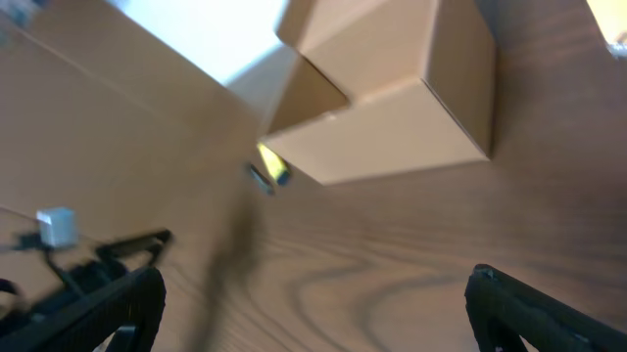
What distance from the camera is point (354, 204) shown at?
33.3cm

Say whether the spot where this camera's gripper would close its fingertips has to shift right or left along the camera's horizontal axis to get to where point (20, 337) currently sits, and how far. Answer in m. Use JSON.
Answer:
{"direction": "left", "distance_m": 0.055}

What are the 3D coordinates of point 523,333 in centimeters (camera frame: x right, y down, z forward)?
(4.5, 3.4, 6.7)

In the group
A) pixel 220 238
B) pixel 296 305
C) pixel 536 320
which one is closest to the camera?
pixel 536 320

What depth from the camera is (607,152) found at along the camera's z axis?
0.193m

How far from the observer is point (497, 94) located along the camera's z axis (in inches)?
10.64

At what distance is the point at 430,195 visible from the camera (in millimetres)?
271

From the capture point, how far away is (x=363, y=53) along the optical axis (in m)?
0.353

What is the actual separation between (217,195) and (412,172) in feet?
1.396

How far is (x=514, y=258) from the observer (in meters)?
0.202

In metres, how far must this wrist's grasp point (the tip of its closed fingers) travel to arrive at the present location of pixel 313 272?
0.244

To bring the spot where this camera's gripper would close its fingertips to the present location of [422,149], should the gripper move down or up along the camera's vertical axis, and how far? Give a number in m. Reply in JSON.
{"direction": "up", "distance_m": 0.056}

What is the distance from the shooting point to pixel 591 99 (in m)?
0.214

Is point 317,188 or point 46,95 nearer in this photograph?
point 317,188

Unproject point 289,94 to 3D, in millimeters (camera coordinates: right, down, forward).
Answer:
(-24, -92, 364)

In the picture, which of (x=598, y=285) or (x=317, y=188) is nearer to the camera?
(x=598, y=285)

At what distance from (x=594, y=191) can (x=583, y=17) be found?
15.2 centimetres

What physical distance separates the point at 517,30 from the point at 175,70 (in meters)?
0.932

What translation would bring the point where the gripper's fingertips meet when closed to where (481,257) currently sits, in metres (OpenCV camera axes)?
(0.118, 0.022, 0.122)

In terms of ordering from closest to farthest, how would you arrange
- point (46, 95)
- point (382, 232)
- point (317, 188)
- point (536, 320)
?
point (536, 320) → point (382, 232) → point (317, 188) → point (46, 95)

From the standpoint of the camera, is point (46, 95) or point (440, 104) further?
point (46, 95)

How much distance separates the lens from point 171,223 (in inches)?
29.42

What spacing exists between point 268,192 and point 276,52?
45.6 centimetres

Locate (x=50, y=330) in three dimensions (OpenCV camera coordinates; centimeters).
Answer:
(-5.1, 3.0, 6.1)

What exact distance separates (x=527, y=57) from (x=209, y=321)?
0.469 metres

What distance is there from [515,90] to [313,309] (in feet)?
0.863

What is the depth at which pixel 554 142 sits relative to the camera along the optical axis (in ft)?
0.716
